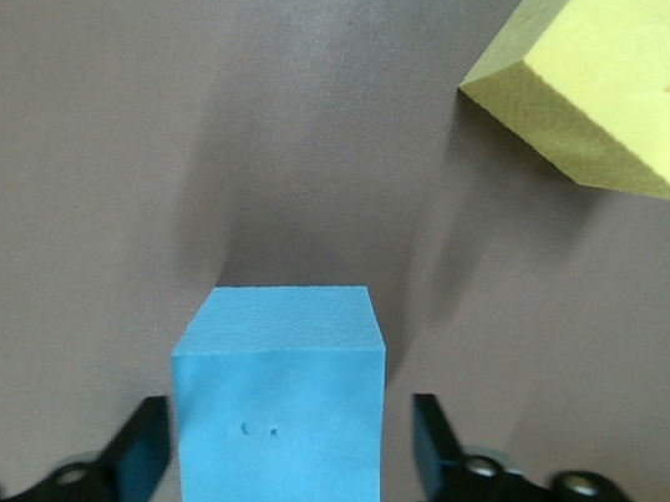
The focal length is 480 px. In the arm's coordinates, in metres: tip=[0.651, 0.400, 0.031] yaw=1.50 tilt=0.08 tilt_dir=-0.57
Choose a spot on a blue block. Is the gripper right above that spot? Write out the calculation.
Blue block: at (277, 420)
Where the gripper would land: (291, 409)
Error right in the picture: about -0.001 m
Error up in the picture: about 0.013 m (measured parallel to the ground, though from here the point appears below the landing spot)
Picture right, in the arm's axes = (cos(yaw), sin(yaw)) = (cos(1.50), sin(1.50)) = (0.071, 0.997)
Picture up, in the arm's axes = (-sin(yaw), cos(yaw)) = (-0.997, 0.071)
Move = error right * picture right + error up * picture up = -0.001 * (0.071, 0.997) + 0.013 * (-0.997, 0.071) = (-0.013, 0.000) m
New position = tip + move = (0.651, 0.400) + (-0.013, 0.000) = (0.638, 0.400) m
Distance to move = sqrt((-0.013)^2 + 0.000^2) = 0.013 m
Lined up (within 0.02 m)? 0.013 < 0.02, so yes
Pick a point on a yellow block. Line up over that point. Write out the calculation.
Yellow block: at (607, 71)
Where the gripper would land: (291, 409)
Error right in the picture: about 0.083 m
Error up in the picture: about 0.106 m
Picture right, in the arm's axes = (cos(yaw), sin(yaw)) = (cos(1.50), sin(1.50)) = (0.071, 0.997)
Picture up, in the arm's axes = (-sin(yaw), cos(yaw)) = (-0.997, 0.071)
Move = error right * picture right + error up * picture up = 0.083 * (0.071, 0.997) + 0.106 * (-0.997, 0.071) = (-0.100, 0.090) m
New position = tip + move = (0.651, 0.400) + (-0.100, 0.090) = (0.551, 0.490) m
Distance to move = sqrt((-0.100)^2 + 0.090^2) = 0.135 m
Lined up before moving (within 0.02 m)? 0.135 >= 0.02, so no
